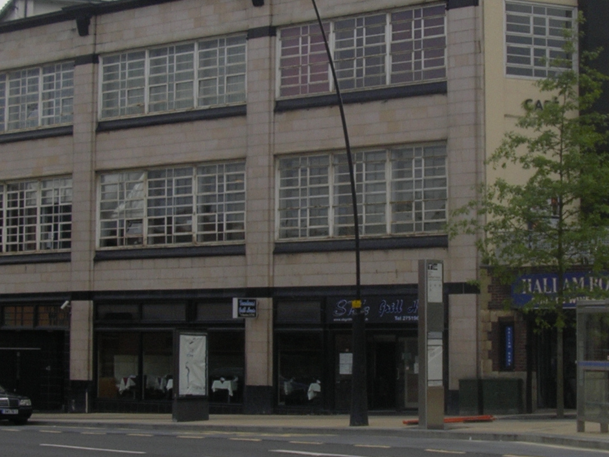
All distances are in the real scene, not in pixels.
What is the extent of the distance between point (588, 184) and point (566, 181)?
0.77 metres

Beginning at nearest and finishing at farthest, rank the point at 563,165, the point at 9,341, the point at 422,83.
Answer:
the point at 563,165 < the point at 422,83 < the point at 9,341

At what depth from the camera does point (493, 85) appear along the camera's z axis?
1280 inches

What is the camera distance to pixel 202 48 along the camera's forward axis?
38246 millimetres

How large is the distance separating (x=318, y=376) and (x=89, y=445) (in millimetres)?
12127

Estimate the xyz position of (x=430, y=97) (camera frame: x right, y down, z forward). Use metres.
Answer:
(3.58, -3.73, 33.37)

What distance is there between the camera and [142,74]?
3971 cm

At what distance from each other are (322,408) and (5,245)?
14690 mm

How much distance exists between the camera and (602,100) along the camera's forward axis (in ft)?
109

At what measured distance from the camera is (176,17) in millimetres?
38654

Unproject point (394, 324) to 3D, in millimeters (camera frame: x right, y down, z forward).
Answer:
(2592, 2743, 33776)

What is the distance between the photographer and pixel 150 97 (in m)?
39.4

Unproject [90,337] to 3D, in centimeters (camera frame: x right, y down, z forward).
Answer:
(-724, 367, 3993)

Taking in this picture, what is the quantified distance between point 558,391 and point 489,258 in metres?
3.79

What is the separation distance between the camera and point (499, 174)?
3231 centimetres

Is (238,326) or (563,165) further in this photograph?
(238,326)

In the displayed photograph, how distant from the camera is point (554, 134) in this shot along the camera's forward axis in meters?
28.8

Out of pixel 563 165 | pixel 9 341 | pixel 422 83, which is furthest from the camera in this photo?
pixel 9 341

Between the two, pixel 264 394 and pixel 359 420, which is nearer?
pixel 359 420

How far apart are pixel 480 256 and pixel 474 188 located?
6.15ft

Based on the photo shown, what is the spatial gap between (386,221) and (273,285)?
4.20 m

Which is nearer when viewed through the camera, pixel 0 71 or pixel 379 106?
pixel 379 106

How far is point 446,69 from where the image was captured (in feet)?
109
